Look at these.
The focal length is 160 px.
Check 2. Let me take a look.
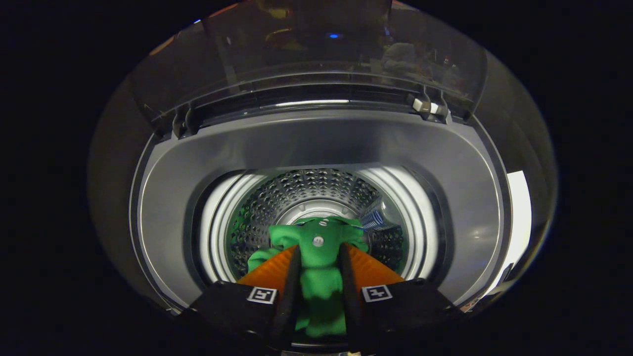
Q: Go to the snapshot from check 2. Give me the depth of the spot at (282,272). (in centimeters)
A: 9 cm
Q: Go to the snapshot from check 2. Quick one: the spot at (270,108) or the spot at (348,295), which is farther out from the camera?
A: the spot at (270,108)
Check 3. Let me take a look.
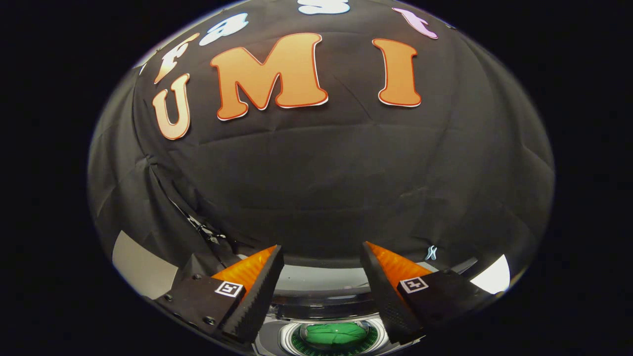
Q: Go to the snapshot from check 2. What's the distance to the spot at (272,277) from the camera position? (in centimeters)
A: 9 cm
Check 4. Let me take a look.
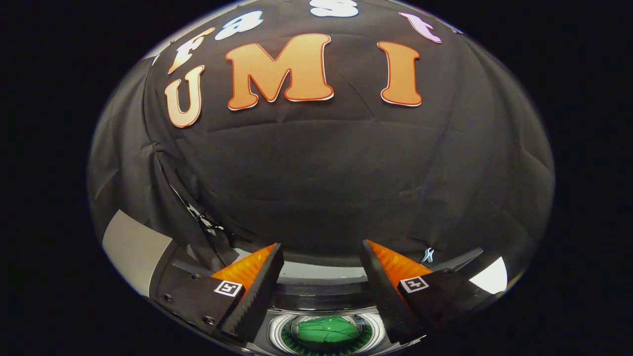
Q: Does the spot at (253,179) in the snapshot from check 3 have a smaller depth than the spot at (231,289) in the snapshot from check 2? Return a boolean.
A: false
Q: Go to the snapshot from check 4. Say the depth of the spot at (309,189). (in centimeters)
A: 69 cm
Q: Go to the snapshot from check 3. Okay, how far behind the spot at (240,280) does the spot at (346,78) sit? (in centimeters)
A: 32 cm
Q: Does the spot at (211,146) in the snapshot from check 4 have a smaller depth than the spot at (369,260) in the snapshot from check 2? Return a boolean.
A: false
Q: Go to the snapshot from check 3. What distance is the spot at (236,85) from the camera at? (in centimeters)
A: 40 cm
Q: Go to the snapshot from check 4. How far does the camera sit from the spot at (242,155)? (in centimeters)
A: 61 cm
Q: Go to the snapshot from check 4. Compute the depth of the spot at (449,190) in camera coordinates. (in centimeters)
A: 63 cm
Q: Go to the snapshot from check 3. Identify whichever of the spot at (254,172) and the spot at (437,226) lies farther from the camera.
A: the spot at (437,226)
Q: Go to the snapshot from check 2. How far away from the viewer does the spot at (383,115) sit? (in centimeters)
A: 11 cm
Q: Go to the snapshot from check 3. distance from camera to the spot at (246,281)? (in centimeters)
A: 8 cm
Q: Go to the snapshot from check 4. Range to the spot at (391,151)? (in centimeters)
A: 58 cm
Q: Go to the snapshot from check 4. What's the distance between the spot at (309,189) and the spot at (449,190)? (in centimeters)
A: 71 cm
